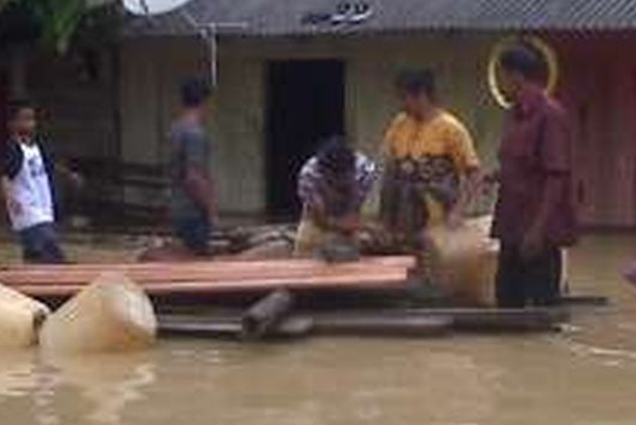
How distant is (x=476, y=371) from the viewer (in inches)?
387

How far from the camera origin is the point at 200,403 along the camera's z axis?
902 centimetres

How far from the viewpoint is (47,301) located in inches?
453

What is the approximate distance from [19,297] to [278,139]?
10136 mm

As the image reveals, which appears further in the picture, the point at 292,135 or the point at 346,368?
the point at 292,135

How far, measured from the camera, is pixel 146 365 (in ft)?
33.3

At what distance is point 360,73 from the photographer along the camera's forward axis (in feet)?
64.7

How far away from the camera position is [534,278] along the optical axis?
11122 mm

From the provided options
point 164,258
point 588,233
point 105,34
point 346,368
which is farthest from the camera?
point 105,34

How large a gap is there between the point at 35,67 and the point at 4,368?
43.8 ft

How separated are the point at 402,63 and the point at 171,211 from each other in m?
7.24

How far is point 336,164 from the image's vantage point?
11224mm

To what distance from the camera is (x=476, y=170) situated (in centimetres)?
1127

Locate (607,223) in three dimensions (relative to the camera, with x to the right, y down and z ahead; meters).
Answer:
(2.69, 0.11, 18.06)

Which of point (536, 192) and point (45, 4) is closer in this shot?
point (536, 192)

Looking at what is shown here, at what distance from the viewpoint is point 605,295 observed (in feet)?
42.9

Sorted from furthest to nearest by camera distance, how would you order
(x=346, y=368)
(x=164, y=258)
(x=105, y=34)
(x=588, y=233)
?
1. (x=105, y=34)
2. (x=588, y=233)
3. (x=164, y=258)
4. (x=346, y=368)

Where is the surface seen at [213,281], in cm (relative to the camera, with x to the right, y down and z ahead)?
(-61, 40, 1128)

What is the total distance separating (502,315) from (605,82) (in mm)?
7554

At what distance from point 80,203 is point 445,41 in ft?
15.7

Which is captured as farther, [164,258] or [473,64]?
[473,64]

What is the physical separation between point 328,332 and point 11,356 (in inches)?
70.9

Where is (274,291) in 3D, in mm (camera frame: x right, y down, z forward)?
(-248, 450, 11058)
